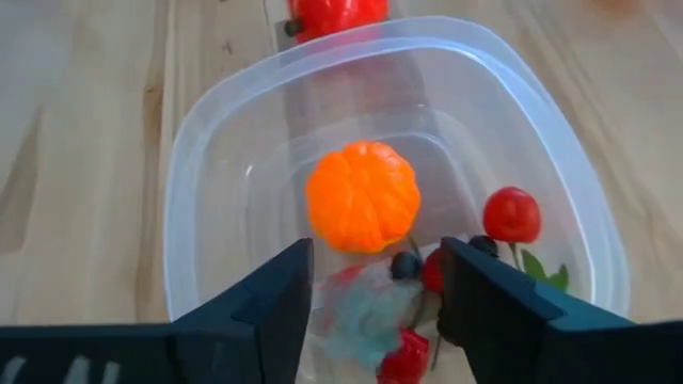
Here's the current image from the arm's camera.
Q: A tight bounding box around the orange fruit at <363, 197> must grow to also include the small red tomato at <512, 213>. Which side edge has to be pushed outward, the left or right one?
A: right
Q: If I stand where the camera is, which way do I move my hand to go from the small red tomato at <512, 213> to the orange fruit at <363, 197>, left or right?
A: left
